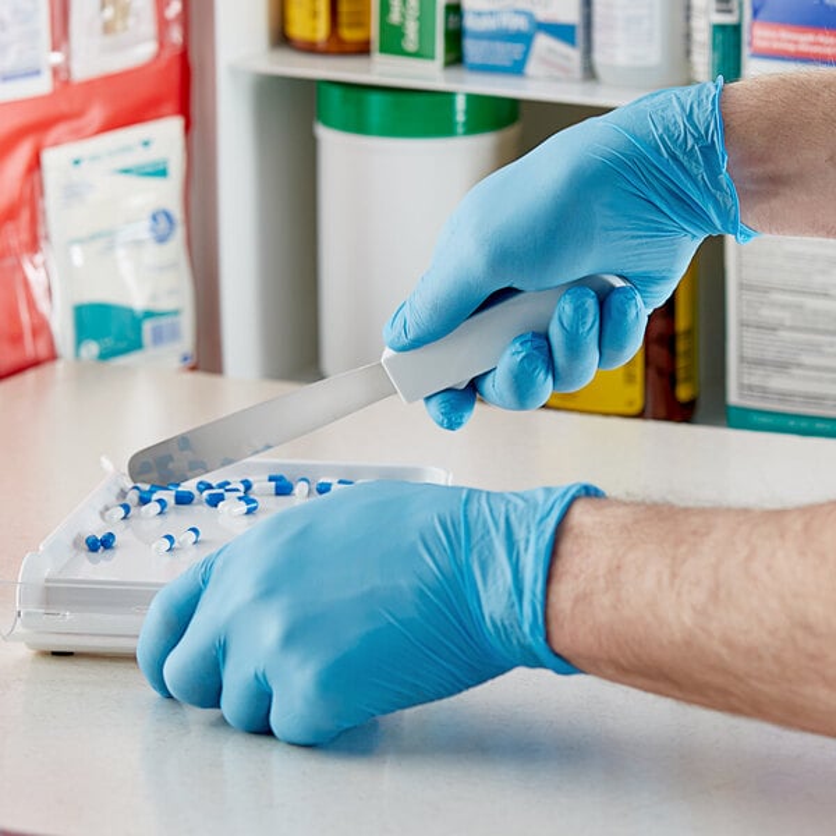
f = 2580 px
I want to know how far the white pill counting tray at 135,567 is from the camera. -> Looks like 1043 millimetres.
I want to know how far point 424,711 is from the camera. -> Looks like 994 millimetres.
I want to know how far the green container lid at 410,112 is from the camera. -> Looks like 1422 millimetres.
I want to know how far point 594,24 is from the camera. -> Looks like 1396 millimetres.
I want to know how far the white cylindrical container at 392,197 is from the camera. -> Looks like 1448 millimetres.
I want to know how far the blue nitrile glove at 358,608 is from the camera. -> Looks like 951 millimetres.
